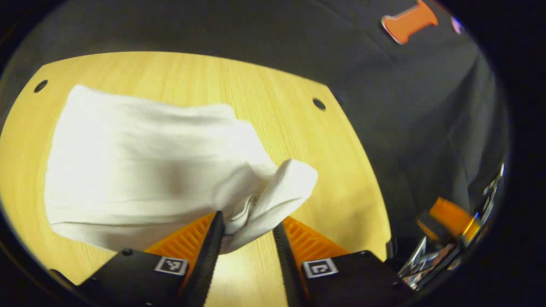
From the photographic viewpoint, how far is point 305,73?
0.560 m

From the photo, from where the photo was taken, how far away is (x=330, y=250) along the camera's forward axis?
9.5cm

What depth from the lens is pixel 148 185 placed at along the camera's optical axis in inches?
7.63

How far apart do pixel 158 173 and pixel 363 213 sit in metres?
0.530

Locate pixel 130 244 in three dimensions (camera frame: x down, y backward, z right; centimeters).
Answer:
(13.9, -13.7, -17.7)

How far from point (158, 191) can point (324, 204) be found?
0.331 meters

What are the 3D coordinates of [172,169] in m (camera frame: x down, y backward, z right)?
(0.028, -0.219, -0.143)

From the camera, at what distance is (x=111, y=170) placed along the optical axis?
6.69 inches

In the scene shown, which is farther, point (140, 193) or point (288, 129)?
point (288, 129)

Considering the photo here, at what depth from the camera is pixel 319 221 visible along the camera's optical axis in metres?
0.340

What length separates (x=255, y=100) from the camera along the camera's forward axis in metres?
0.414

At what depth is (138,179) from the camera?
189mm

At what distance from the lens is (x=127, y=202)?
16.5 centimetres

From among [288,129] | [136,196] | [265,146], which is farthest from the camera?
[288,129]

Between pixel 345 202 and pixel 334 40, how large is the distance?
1.667 ft

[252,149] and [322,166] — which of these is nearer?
[252,149]

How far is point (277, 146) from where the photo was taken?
1.221 feet

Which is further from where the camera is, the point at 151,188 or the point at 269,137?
the point at 269,137

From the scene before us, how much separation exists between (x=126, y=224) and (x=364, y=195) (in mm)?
592

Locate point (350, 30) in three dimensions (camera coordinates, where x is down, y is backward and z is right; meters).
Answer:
(-0.382, -0.332, 0.236)

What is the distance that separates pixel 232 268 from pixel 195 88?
1.394ft

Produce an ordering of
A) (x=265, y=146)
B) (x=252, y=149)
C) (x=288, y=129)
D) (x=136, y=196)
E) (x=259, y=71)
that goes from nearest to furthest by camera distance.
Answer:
(x=136, y=196) < (x=252, y=149) < (x=265, y=146) < (x=288, y=129) < (x=259, y=71)

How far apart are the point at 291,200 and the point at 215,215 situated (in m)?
0.069
